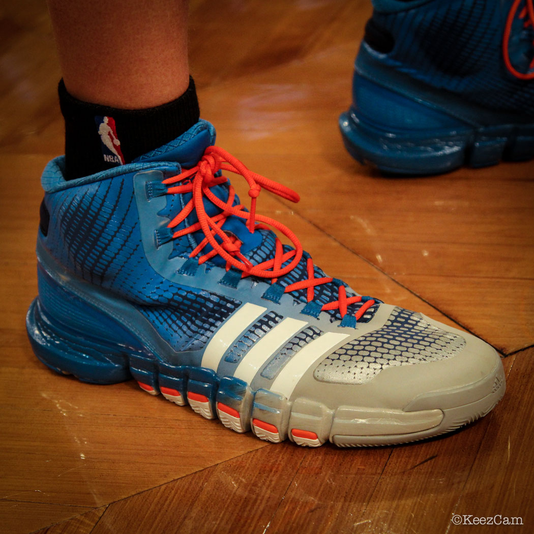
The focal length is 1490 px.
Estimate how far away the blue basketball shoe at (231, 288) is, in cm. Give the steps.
Edges: (38, 216), (504, 369)
True size across the line of sight ~ 29.3 cm
Apparent size = sqrt((504 - 38)**2 + (369 - 216)**2) = 490 px
Distance = focal length * true size / apparent size = 1490 * 29.3 / 490 = 89.1 cm
